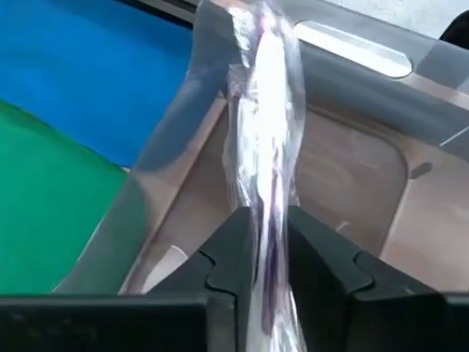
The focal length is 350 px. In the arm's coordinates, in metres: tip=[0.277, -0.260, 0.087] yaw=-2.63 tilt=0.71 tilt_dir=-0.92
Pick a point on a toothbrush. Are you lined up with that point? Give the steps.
Toothbrush: pixel (263, 126)
Going straight down, the gripper lands at: (272, 216)
Offset right in the image ≈ -0.002 m
Offset up in the image ≈ 0.029 m
Image right, in the arm's axes = (cos(yaw), sin(yaw)) = (cos(-2.63), sin(-2.63)) = (-0.872, -0.490)
Image up, in the arm's axes = (-sin(yaw), cos(yaw)) = (0.490, -0.872)
Move = offset right * image right + offset up * image up = -0.002 * (-0.872, -0.490) + 0.029 * (0.490, -0.872) = (0.016, -0.024) m
Target = tip + move = (0.277, -0.260) + (0.016, -0.024) = (0.293, -0.284) m
Distance to move = sqrt(0.016^2 + (-0.024)^2) = 0.029 m
Lined up (within 0.02 m)? 0.029 >= 0.02, so no
